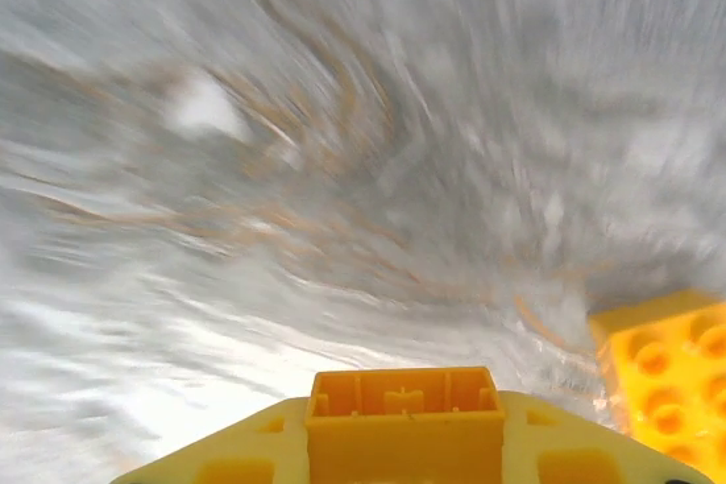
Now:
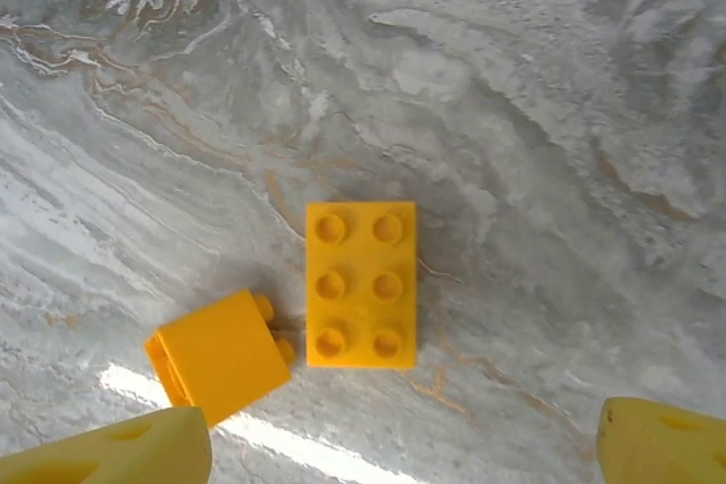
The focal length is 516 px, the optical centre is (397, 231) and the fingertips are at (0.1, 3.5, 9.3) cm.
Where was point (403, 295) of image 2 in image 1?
out of view
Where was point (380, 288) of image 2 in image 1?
[719, 404]
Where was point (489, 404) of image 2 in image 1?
out of view
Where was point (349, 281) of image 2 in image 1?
[682, 405]
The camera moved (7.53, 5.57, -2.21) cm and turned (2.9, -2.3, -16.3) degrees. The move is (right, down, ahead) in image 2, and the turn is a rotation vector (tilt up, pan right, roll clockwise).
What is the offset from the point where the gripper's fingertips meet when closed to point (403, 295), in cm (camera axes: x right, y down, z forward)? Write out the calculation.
Match in image 1: out of view, so can't triangulate
Depth ≈ 14.6 cm
Right of the camera = (x − centre x) × depth / focal length = (403 − 397) × 14.6 / 516 = 0.2 cm
Down from the camera = (y − centre y) × depth / focal length = (295 − 231) × 14.6 / 516 = 1.8 cm
Offset = (right, down, depth) − fingertips = (0.2, 1.8, 14.6) − (0.1, 3.5, 9.3) = (0.1, -1.7, 5.3) cm
Between the fingers? no
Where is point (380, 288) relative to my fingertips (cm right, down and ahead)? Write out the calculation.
Match in image 1: (719, 404)
Lens distortion: small
Corrected for the turn = (719, 404) rotated by (-2.9, 2.3, 16.3) degrees = (687, 529)
Shift in x = 687 − 380 = 307 px
Pixels from centre = 687 − 397 = 290 px
Depth = (focal length × move right − pixels from centre × move ahead) / shift = (516 × 7.53 − 290 × (-2.21)) / 307 = (3885.48 − (-640.9)) / 307 = 4526.38 / 307 = 14.7 cm
Right of the camera = (x − centre x) × depth / focal length = (380 − 397) × 14.7 / 516 = -0.5 cm
Down from the camera = (y − centre y) × depth / focal length = (288 − 231) × 14.7 / 516 = 1.6 cm
Offset = (right, down, depth) − fingertips = (-0.5, 1.6, 14.7) − (0.1, 3.5, 9.3) = (-0.6, -1.9, 5.4) cm
Between the fingers? no
